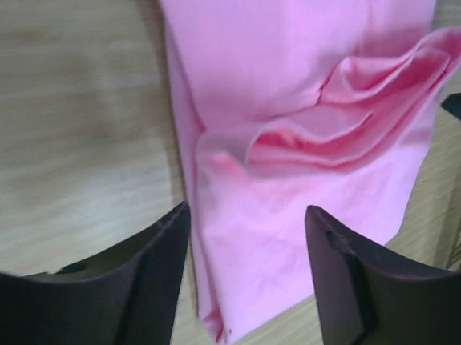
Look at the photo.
For the fingers to line up with the pink cloth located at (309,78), the hand should shift 0.037 meters to the right.
The camera's distance to the pink cloth comes out to 0.202 meters.
